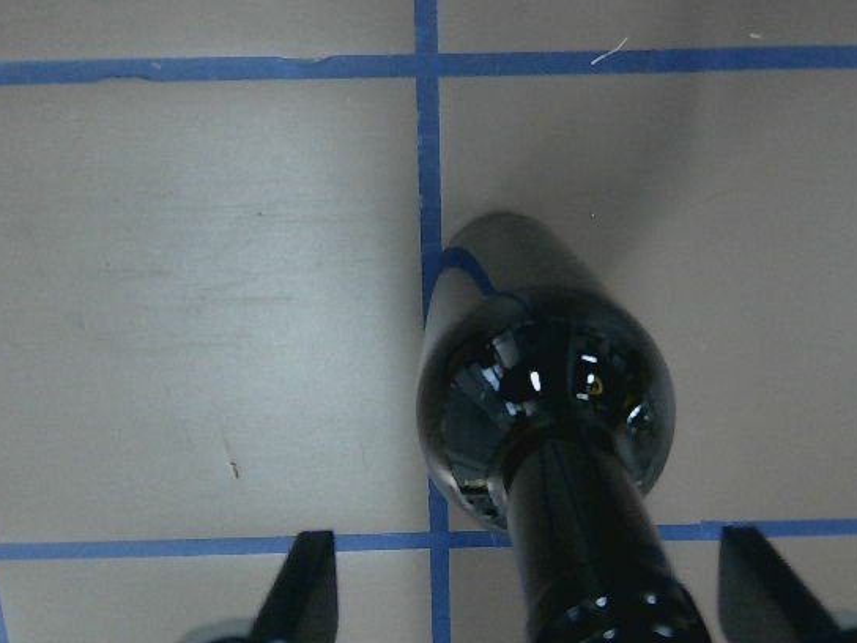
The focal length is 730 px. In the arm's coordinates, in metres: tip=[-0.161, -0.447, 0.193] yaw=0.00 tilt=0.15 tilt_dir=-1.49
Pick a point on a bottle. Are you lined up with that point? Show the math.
Bottle: pixel (545, 393)
Going straight down, the gripper lands at: (518, 516)
Error right in the picture ≈ 0.007 m
Error up in the picture ≈ 0.027 m
Picture right, in the arm's axes = (cos(yaw), sin(yaw)) = (cos(0.00), sin(0.00)) = (1.000, 0.000)
Picture up, in the arm's axes = (-sin(yaw), cos(yaw)) = (0.000, 1.000)
Move = error right × picture right + error up × picture up = 0.007 × (1.000, 0.000) + 0.027 × (0.000, 1.000) = (0.007, 0.027) m
Target = tip + move = (-0.161, -0.447) + (0.007, 0.027) = (-0.154, -0.420) m
Distance to move = √(0.007² + 0.027²) = 0.028 m
Lined up (within 0.02 m)? 0.028 ≥ 0.02, so no
